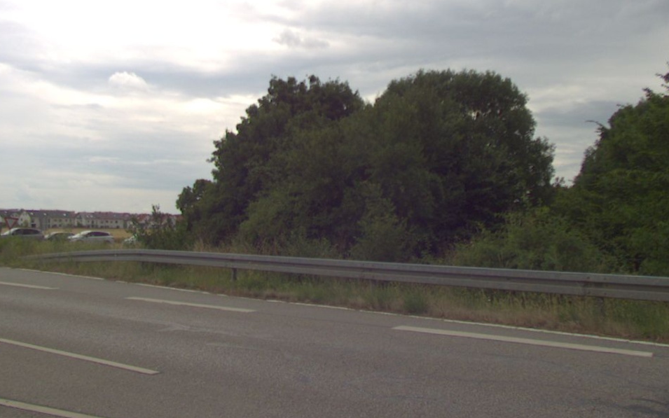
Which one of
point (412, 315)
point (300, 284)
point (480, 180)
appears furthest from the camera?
point (480, 180)

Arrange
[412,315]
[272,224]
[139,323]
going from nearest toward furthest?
[139,323] → [412,315] → [272,224]

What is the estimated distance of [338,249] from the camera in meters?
20.8

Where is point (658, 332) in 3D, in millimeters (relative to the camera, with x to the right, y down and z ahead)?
(3836, 1432, 8736)

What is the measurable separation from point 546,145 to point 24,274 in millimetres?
23792

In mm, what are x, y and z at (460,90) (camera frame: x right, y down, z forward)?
(5845, -5410, 33498)

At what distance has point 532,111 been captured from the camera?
3369 centimetres

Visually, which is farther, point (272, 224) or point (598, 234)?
point (272, 224)

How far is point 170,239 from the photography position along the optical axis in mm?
20627

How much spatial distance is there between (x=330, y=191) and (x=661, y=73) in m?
9.14

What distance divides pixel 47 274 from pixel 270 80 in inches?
792

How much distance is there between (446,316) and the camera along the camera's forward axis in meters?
10.5

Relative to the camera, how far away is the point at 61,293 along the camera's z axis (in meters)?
14.3

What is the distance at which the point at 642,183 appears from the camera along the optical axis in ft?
56.4

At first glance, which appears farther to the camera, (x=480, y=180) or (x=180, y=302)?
(x=480, y=180)

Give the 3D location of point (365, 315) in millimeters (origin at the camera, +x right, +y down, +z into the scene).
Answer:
(453, 1605, 10885)

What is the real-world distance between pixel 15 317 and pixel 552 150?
1094 inches

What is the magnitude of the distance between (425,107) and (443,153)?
1.62 meters

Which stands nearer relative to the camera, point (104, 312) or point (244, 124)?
point (104, 312)

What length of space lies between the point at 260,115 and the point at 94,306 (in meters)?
23.8

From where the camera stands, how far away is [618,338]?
8.82 meters

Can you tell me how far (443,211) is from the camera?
23.3 m

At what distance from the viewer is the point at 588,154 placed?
36.7m
